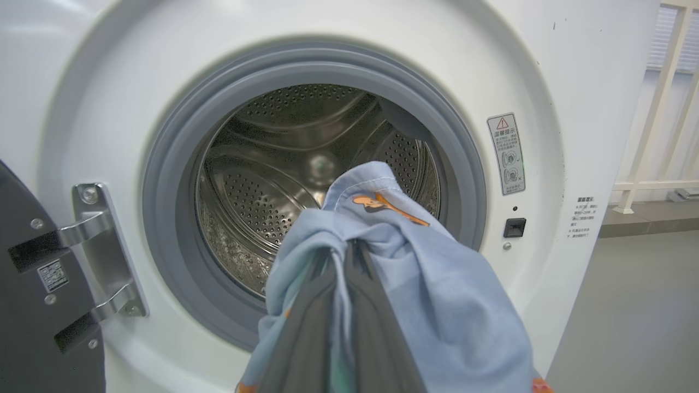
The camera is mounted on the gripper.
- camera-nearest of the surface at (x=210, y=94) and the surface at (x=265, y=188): the surface at (x=210, y=94)
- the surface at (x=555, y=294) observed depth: 29.6 cm
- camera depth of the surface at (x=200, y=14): 18.5 cm
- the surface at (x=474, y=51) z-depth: 21.8 cm
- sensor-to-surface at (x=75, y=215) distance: 21.4 cm
